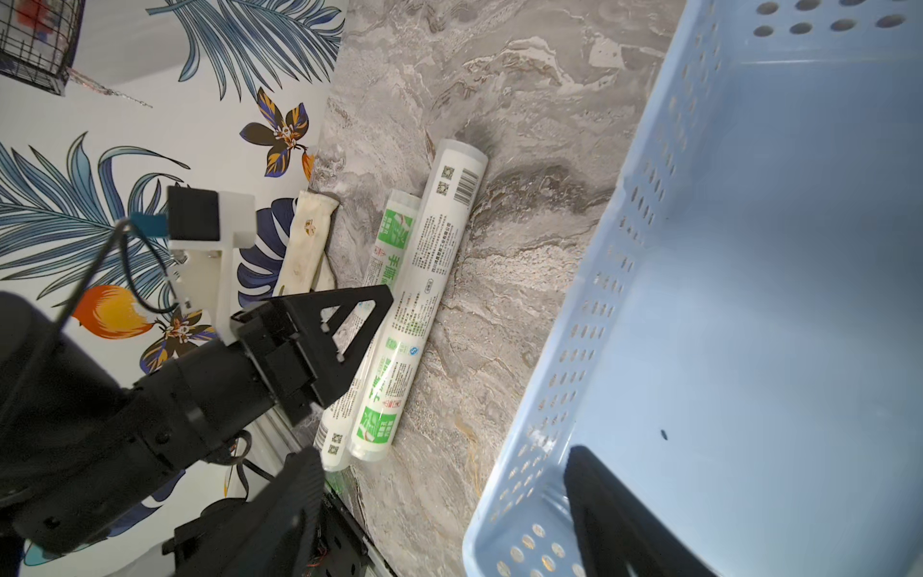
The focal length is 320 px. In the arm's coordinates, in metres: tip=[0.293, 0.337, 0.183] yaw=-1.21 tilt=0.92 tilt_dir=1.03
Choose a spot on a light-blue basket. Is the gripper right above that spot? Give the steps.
Light-blue basket: at (729, 367)
Where the gripper would land: (605, 406)
Offset right in the image ≈ 0.068 m
Offset up in the image ≈ 0.025 m
Image right, in the arm's axes = (cos(yaw), sin(yaw)) = (cos(-1.21), sin(-1.21)) = (0.353, -0.936)
Image up, in the arm's axes = (-sin(yaw), cos(yaw)) = (0.936, 0.353)
Move = offset right × image right + offset up × image up = 0.068 × (0.353, -0.936) + 0.025 × (0.936, 0.353) = (0.047, -0.055) m
Goal = tip + move = (0.293, 0.337) + (0.047, -0.055) = (0.340, 0.282) m
Distance to move = √(0.047² + (-0.055)²) = 0.072 m
Lined up (within 0.02 m)? 0.072 ≥ 0.02, so no
